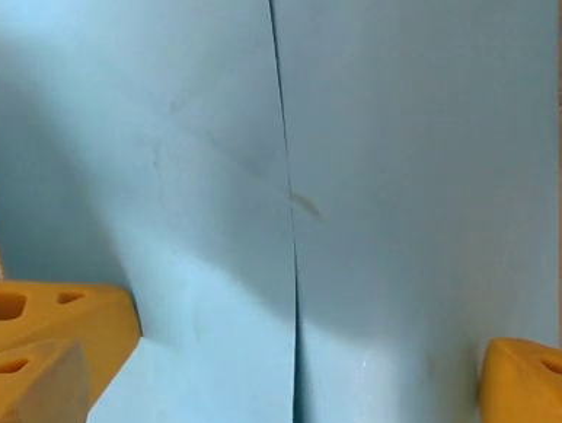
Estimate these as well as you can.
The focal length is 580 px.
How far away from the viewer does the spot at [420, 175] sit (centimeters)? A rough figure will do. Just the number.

9

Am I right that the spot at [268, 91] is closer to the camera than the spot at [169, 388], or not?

Yes.

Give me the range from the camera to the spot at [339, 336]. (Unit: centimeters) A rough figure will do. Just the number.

10

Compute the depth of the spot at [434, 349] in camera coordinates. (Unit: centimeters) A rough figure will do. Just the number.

10

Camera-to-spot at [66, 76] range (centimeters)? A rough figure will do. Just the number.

12

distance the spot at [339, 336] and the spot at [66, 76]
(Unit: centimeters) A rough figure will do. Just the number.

7

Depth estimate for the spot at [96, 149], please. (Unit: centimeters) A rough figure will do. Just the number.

12

